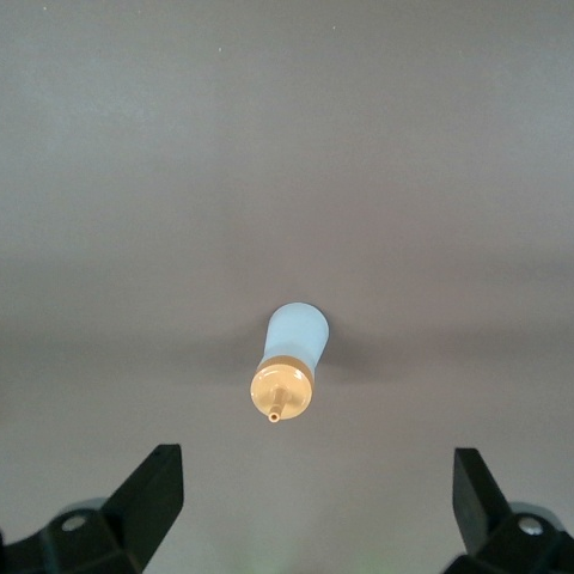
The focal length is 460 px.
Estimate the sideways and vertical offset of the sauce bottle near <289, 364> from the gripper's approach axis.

left 4.0 cm; down 3.1 cm

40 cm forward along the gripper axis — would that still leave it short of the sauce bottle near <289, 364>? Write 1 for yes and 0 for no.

0

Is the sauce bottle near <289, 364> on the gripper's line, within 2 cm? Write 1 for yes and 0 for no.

0

